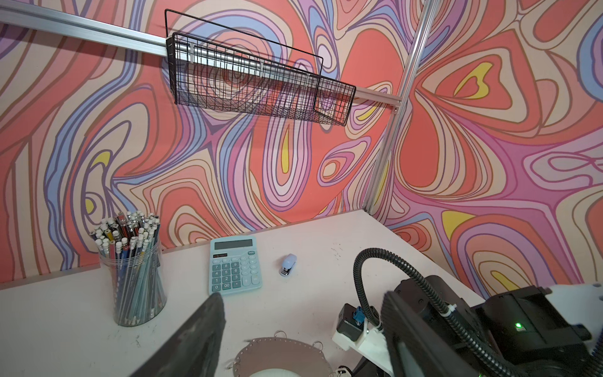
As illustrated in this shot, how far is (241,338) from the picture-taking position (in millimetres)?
406

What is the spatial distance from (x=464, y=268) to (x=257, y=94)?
0.830 m

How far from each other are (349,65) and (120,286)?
0.758m

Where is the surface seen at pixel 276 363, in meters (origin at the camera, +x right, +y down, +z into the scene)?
(-0.048, 0.300, 0.379)

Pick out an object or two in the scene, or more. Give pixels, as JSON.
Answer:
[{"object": "key ring", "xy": [281, 334]}]

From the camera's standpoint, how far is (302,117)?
0.604m

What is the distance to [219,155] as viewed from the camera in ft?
1.865

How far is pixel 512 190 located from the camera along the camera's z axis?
0.586 m

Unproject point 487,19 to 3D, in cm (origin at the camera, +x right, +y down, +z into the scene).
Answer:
(52.7, -44.5, 60.2)

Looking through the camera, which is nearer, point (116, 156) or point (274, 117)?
point (116, 156)

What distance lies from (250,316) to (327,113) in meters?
0.563

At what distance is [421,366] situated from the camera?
67 mm

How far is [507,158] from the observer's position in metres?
0.588

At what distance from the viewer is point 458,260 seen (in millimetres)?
718

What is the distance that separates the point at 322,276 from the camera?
578 millimetres

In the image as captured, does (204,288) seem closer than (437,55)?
Yes

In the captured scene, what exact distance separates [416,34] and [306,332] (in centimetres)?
93.8

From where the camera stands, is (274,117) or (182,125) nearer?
(182,125)
